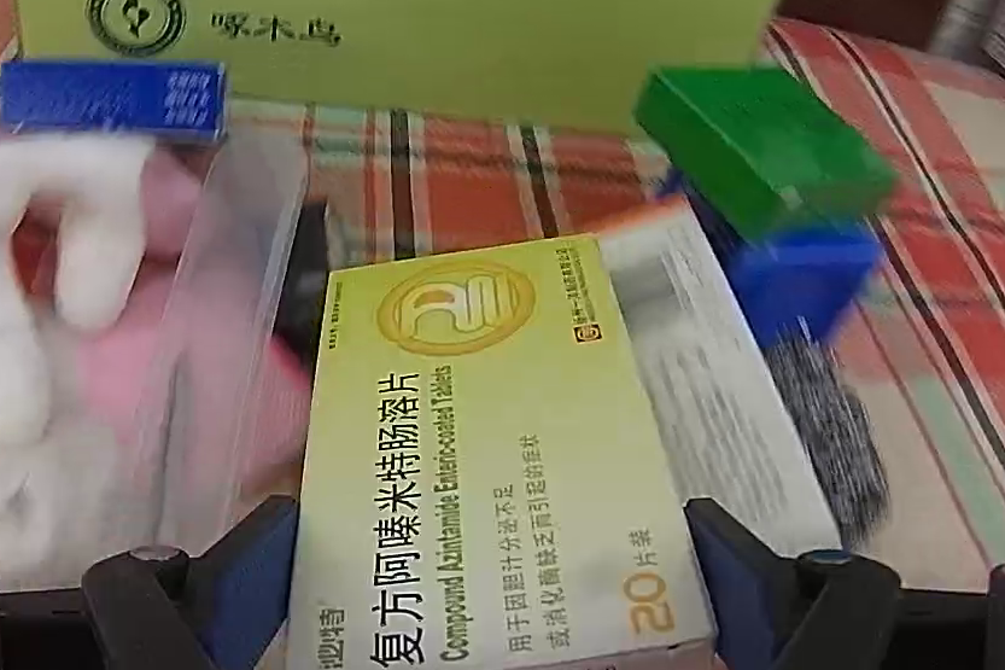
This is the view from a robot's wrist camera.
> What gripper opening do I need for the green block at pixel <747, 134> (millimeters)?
65 millimetres
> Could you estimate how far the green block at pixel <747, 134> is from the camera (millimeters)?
242 millimetres
